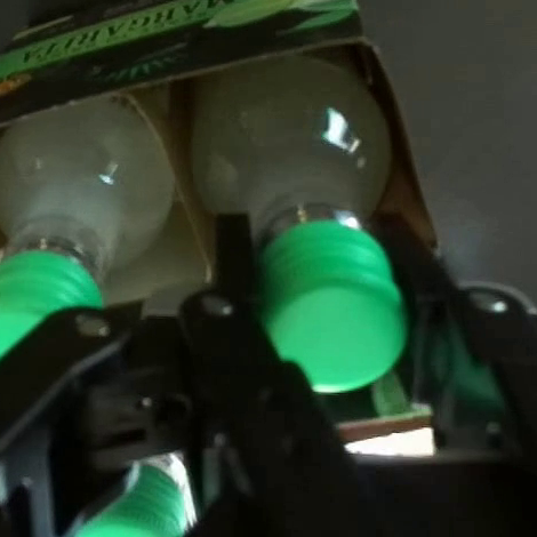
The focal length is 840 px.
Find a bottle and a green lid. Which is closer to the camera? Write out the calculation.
Bottle: pixel (290, 131), depth ≈ 18.2 cm
Green lid: pixel (331, 294), depth ≈ 13.8 cm
Compare the depths: 13.8 < 18.2
Closer: green lid
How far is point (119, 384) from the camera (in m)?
0.115
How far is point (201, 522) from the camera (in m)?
0.088
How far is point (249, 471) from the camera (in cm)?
8.6
